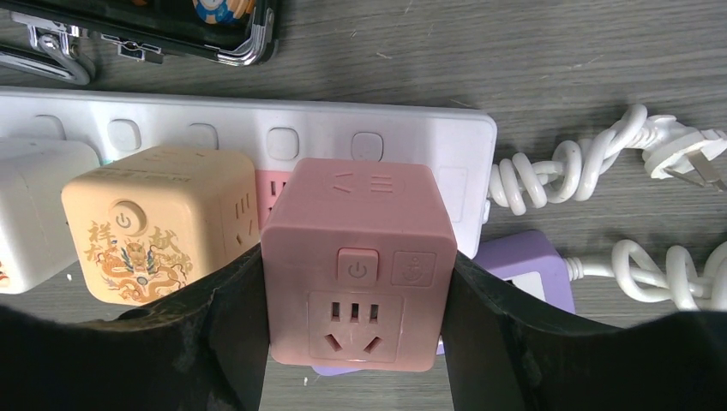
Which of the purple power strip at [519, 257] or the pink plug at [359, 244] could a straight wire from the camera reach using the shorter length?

The pink plug

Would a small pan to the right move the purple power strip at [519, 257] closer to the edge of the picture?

No

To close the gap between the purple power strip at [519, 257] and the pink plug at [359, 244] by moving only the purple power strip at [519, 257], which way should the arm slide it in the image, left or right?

Left

